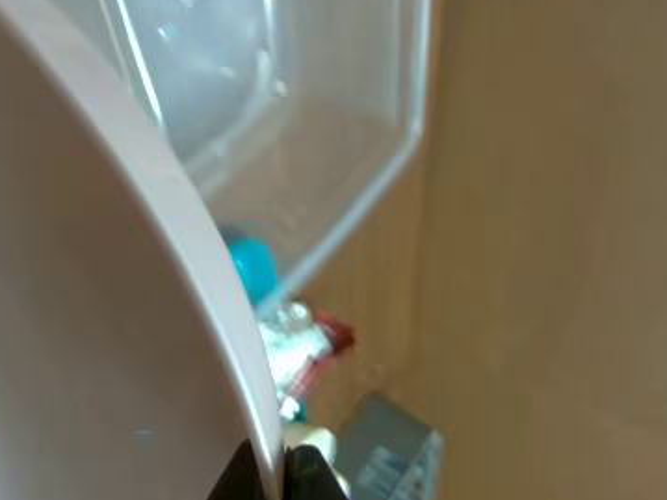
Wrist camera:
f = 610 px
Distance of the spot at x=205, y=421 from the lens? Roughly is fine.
11 cm from the camera.
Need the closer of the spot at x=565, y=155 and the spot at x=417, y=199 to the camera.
The spot at x=565, y=155, it seems.
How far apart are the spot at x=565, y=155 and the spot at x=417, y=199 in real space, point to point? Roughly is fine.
I get 18 cm.
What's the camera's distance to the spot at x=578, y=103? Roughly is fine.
I'd say 58 cm.
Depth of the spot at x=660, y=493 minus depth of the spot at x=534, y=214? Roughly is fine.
It's 15 cm farther away.
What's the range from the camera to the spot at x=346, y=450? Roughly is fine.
Roughly 82 cm from the viewpoint.
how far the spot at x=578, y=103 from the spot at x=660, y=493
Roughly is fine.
~56 cm
